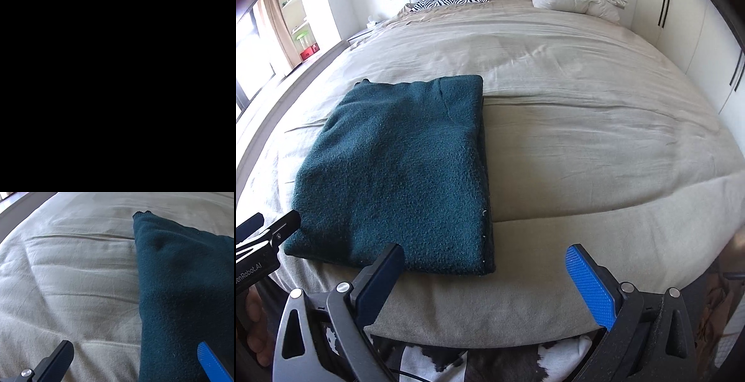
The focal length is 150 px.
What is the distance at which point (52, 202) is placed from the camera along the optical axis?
0.45 meters

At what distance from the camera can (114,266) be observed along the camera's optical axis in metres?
0.20

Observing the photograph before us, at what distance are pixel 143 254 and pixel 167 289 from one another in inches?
2.57

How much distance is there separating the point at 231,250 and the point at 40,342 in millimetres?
291

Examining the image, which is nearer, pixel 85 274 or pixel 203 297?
pixel 203 297

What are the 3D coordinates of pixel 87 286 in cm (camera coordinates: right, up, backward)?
(-3.6, 0.1, -18.3)

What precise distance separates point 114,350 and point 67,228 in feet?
0.85

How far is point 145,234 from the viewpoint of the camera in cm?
20.3

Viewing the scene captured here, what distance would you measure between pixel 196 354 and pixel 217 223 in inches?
13.76

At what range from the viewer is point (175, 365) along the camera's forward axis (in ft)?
0.31

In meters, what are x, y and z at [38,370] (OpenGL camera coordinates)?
(-0.047, -0.047, -0.070)

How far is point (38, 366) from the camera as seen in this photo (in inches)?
2.89

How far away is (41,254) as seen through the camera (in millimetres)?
240

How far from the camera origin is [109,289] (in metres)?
0.18

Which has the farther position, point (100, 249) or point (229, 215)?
point (229, 215)

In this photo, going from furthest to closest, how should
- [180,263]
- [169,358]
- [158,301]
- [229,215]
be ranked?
[229,215] > [180,263] > [158,301] > [169,358]

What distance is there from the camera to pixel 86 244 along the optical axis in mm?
242

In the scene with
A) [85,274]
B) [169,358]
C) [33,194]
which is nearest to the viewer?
[169,358]

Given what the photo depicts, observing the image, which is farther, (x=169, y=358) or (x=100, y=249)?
(x=100, y=249)

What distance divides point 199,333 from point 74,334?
0.386 ft

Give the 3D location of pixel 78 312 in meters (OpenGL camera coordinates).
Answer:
(-0.043, -0.028, -0.161)

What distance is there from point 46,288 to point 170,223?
21.7 centimetres

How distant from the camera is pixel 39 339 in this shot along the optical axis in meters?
0.14
